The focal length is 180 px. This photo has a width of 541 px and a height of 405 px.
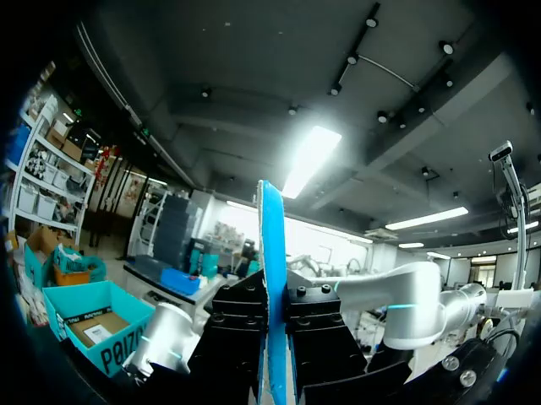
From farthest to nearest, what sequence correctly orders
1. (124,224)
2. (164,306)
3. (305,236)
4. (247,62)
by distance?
(305,236), (124,224), (247,62), (164,306)

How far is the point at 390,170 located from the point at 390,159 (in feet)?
2.23

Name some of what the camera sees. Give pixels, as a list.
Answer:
- insole [272,253]

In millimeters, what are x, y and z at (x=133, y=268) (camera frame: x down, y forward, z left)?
(547, 1140, 1267)

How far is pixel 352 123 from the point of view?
191.5cm

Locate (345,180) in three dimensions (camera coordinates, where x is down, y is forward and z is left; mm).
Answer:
(-425, 2703, -1119)

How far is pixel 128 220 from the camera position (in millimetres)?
3230

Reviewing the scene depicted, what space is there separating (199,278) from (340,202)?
3563 mm

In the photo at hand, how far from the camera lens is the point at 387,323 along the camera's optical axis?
25.4 centimetres

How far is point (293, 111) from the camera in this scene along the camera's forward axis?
2.03m

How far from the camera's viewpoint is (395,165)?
238.1 centimetres

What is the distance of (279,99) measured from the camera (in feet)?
6.36

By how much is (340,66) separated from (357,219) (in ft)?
13.22

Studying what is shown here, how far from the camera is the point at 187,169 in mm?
3624

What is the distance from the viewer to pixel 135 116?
2010 mm

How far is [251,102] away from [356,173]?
70.84 inches

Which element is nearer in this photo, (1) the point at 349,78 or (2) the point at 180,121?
(1) the point at 349,78

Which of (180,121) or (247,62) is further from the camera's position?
(180,121)
